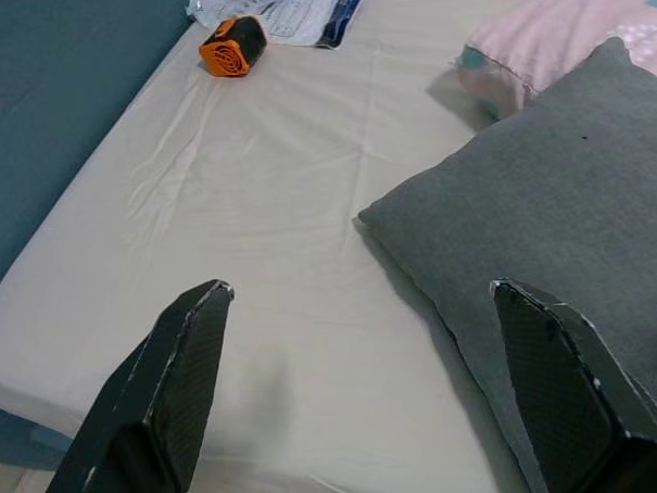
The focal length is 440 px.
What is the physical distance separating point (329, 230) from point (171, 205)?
21.0 cm

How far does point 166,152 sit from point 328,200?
253mm

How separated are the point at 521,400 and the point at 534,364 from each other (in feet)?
0.036

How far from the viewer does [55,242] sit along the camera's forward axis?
0.533 meters

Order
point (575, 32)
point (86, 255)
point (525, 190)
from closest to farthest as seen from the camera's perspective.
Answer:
point (525, 190) < point (575, 32) < point (86, 255)

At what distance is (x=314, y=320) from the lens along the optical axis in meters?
0.424

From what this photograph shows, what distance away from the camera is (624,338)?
0.249 meters

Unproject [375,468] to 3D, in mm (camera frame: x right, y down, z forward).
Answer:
(36, 173, 342)

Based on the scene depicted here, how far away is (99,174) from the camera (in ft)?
1.946

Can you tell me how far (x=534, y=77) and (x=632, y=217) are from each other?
0.219 meters

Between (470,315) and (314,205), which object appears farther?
(314,205)

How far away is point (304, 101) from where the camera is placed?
630 millimetres

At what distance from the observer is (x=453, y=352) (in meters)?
0.382

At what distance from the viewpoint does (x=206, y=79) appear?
0.690 meters

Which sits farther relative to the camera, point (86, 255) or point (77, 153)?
point (77, 153)

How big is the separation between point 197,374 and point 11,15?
56.5 centimetres

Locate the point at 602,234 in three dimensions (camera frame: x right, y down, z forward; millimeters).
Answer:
(172, -8, 274)

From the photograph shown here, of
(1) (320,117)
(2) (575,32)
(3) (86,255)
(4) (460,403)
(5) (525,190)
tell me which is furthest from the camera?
(1) (320,117)

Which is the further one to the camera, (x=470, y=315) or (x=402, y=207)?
(x=402, y=207)

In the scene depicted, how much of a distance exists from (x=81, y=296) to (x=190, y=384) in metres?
0.473

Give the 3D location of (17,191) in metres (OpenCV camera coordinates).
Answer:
(-0.371, -0.066, 0.524)

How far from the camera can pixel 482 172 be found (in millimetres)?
343

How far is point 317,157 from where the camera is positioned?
55.9 centimetres
